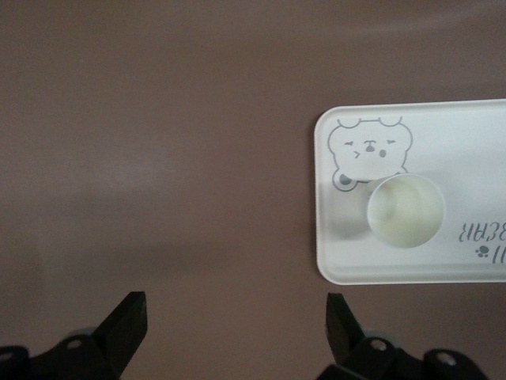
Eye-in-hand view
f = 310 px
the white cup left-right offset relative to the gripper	19.9 centimetres right
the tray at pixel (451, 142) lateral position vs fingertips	25.0 centimetres right
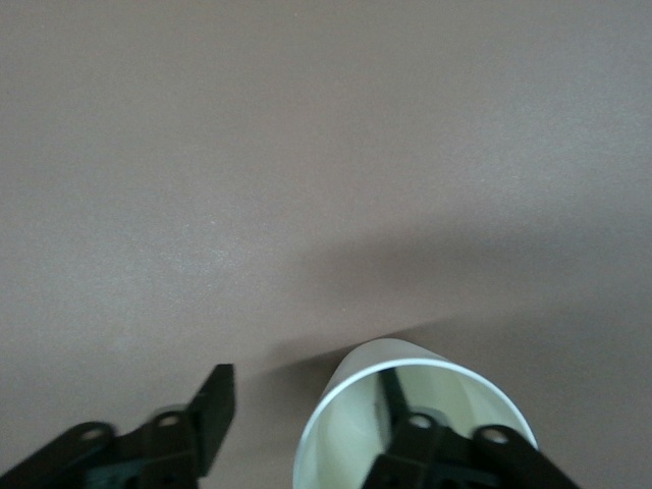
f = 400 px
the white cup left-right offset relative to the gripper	1.6 centimetres right
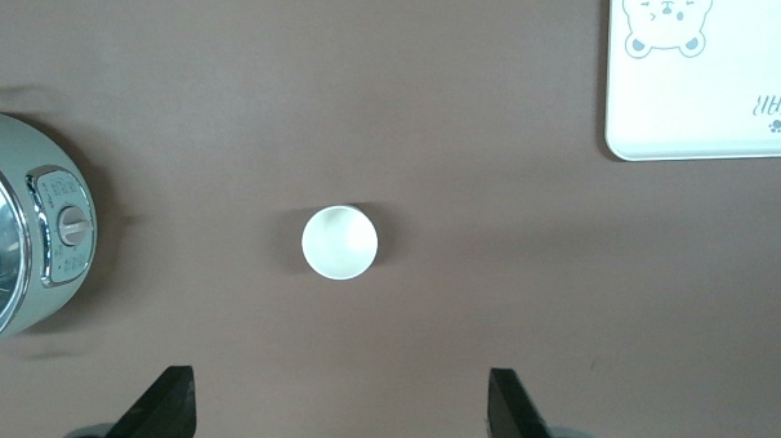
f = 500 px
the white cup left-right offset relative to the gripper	3.0 centimetres left
